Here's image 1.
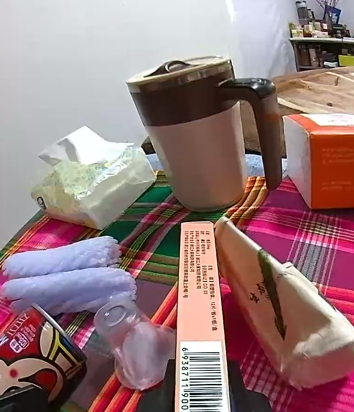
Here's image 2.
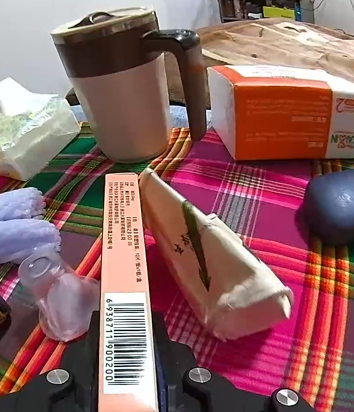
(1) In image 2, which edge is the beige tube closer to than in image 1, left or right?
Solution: left
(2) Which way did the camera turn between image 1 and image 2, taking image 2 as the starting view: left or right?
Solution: left
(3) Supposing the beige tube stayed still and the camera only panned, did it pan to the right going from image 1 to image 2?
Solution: yes
